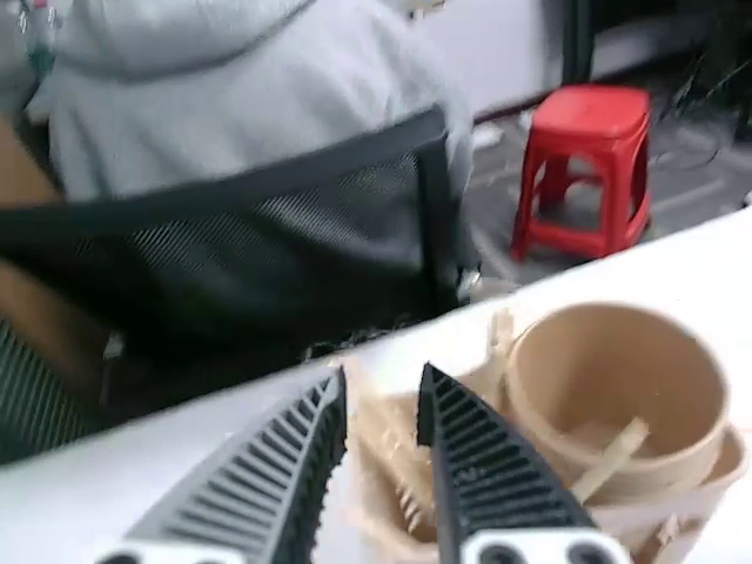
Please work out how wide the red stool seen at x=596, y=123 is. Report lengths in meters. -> 0.35
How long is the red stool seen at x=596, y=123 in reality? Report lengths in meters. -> 0.50
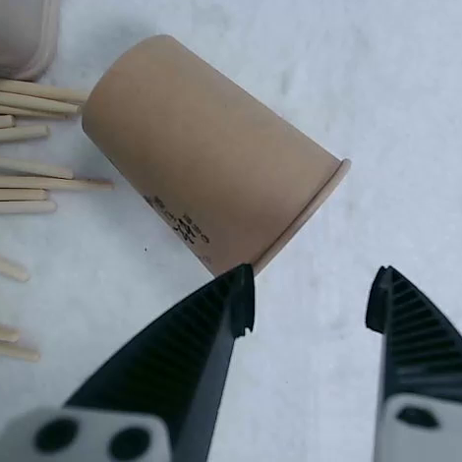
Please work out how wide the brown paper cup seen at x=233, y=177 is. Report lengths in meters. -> 0.05
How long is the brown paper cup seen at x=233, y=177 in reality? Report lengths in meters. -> 0.09
